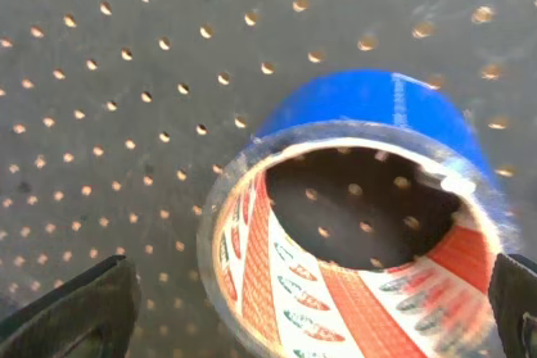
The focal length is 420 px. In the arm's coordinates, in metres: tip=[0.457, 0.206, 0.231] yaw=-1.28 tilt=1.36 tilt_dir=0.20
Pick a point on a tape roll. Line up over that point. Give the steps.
Tape roll: at (370, 117)
Going straight down, the gripper lands at: (255, 334)
Error right in the picture ≈ 0.002 m
Error up in the picture ≈ 0.025 m
Picture right, in the arm's axes = (cos(yaw), sin(yaw)) = (cos(-1.28), sin(-1.28)) = (0.287, -0.958)
Picture up, in the arm's axes = (-sin(yaw), cos(yaw)) = (0.958, 0.287)
Move = error right · picture right + error up · picture up = 0.002 · (0.287, -0.958) + 0.025 · (0.958, 0.287) = (0.025, 0.005) m
Target = tip + move = (0.457, 0.206) + (0.025, 0.005) = (0.482, 0.211) m
Length of the move = √(0.025² + 0.005²) = 0.025 m
Already lined up (within 0.02 m)? 0.025 ≥ 0.02, so no
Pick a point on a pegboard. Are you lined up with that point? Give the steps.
Pegboard: at (99, 26)
Going straight down, the gripper lands at: (255, 334)
Error right in the picture ≈ -0.083 m
Error up in the picture ≈ 0.091 m
Picture right, in the arm's axes = (cos(yaw), sin(yaw)) = (cos(-1.28), sin(-1.28)) = (0.287, -0.958)
Picture up, in the arm's axes = (-sin(yaw), cos(yaw)) = (0.958, 0.287)
Move = error right · picture right + error up · picture up = -0.083 · (0.287, -0.958) + 0.091 · (0.958, 0.287) = (0.063, 0.106) m
Target = tip + move = (0.457, 0.206) + (0.063, 0.106) = (0.520, 0.312) m
Length of the move = √(0.063² + 0.106²) = 0.123 m
Lined up (within 0.02 m)? 0.123 ≥ 0.02, so no
